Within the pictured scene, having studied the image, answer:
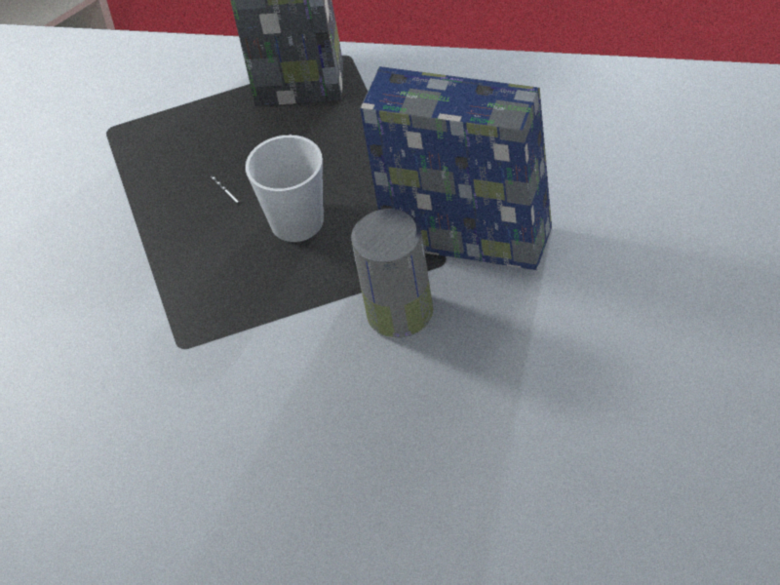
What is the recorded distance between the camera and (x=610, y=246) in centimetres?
205.5

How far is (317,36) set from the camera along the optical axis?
216.6 centimetres

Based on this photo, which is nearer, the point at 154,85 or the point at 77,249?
the point at 77,249

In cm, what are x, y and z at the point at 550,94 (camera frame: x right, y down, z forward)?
(17.2, -21.2, 220.6)

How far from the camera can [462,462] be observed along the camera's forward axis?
1904 mm

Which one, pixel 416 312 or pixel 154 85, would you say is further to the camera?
pixel 154 85

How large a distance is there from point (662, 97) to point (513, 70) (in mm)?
167

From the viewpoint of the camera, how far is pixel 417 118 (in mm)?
1928

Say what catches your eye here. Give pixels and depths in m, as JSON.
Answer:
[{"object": "can", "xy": [393, 272], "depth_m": 1.932}]

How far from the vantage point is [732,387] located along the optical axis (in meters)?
1.923

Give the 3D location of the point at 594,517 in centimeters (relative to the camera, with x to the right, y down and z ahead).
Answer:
(18.3, 20.1, 184.8)

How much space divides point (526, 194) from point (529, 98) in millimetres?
96

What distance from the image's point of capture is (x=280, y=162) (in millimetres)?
2103

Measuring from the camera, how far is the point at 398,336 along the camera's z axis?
78.89 inches

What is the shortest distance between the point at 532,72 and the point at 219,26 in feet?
4.992

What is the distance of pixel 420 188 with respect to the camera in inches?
78.87

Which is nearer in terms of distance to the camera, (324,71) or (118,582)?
(118,582)

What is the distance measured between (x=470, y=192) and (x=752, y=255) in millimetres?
288
